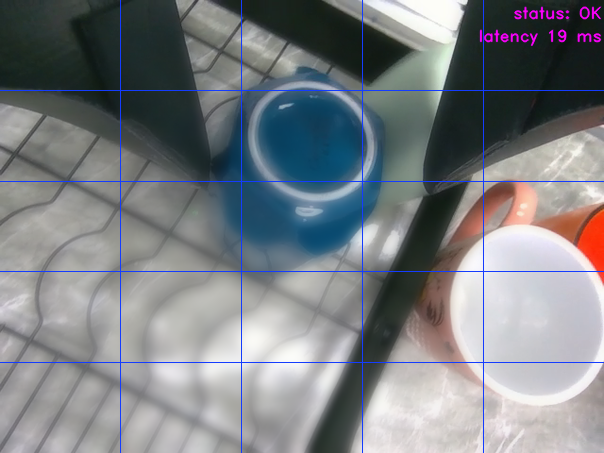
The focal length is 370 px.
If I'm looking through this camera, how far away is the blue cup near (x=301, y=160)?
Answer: 0.138 m.
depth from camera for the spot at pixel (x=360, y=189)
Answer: 0.143 m.
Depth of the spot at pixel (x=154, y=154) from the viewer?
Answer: 0.106 m.
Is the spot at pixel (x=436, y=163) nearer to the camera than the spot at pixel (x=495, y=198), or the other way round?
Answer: The spot at pixel (x=436, y=163).
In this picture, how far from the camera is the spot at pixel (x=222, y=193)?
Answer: 0.160 m.
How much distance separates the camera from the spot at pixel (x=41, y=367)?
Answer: 0.228 m.
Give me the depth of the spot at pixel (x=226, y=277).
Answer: 0.253 m.
